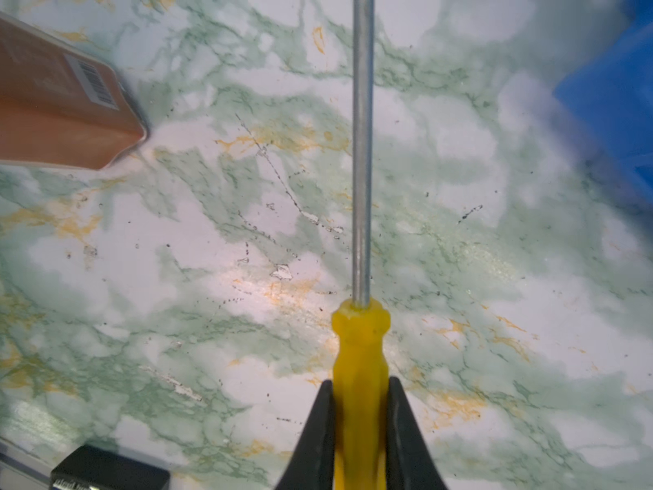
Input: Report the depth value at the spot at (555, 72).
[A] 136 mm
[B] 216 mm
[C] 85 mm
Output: A
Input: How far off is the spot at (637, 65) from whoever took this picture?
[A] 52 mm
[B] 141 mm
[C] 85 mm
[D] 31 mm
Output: C
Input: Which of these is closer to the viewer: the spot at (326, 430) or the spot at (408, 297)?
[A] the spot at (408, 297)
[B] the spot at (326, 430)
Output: B
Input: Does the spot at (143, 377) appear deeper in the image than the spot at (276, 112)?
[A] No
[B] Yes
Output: B
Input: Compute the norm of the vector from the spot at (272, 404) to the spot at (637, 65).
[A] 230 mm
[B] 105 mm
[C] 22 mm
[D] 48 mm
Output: A
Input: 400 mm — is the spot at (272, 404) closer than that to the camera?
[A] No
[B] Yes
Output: B
